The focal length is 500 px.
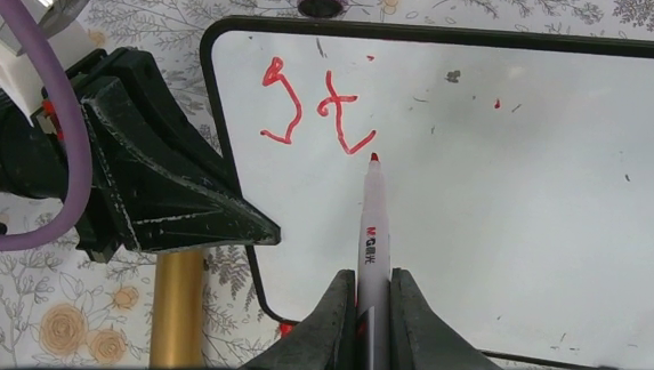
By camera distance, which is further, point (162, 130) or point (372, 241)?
point (162, 130)

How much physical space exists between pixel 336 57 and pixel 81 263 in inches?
11.65

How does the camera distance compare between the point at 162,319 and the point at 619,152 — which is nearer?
the point at 619,152

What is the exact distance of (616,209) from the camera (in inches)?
9.01

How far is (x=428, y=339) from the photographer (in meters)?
0.088

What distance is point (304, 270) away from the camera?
1.013ft

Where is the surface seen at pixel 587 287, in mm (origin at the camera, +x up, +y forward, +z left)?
(-57, 262, -147)

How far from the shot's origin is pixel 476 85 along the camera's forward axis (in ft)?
0.696

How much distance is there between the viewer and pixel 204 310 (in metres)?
0.379

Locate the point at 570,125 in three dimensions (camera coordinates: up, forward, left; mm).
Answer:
(27, 211, -108)

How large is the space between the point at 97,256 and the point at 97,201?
3.0cm

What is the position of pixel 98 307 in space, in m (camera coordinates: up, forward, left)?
(-0.096, 0.397, 0.177)

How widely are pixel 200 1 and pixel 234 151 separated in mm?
228

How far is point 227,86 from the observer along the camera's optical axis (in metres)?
0.244

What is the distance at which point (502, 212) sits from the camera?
24.7 centimetres

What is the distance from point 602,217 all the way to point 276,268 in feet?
0.624

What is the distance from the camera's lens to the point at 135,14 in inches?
17.69

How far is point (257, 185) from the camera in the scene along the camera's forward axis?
27.7 centimetres

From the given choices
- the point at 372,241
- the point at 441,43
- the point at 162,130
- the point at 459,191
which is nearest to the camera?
the point at 372,241

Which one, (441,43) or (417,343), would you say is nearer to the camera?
(417,343)

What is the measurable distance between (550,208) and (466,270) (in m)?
0.063

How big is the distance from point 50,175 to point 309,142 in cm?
13.0

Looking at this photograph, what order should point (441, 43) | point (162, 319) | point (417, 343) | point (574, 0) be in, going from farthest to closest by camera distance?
point (574, 0), point (162, 319), point (441, 43), point (417, 343)
